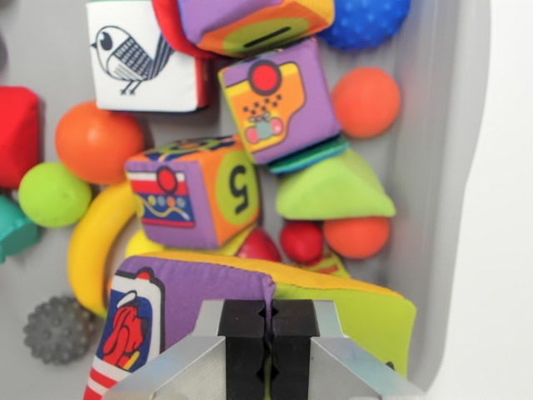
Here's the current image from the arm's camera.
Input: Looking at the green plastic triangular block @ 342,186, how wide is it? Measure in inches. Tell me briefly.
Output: It measures about 2.1 inches.
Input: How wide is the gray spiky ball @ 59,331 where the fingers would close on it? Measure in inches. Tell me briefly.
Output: Best guess: 2.6 inches.
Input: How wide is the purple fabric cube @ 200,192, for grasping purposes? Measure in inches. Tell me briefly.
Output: I'd estimate 4.2 inches.
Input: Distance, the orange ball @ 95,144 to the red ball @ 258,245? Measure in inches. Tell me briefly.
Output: Around 6.6 inches.
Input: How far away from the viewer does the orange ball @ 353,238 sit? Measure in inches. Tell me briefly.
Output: Somewhere near 15.3 inches.
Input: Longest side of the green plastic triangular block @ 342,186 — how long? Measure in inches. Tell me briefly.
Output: About 3.4 inches, I think.
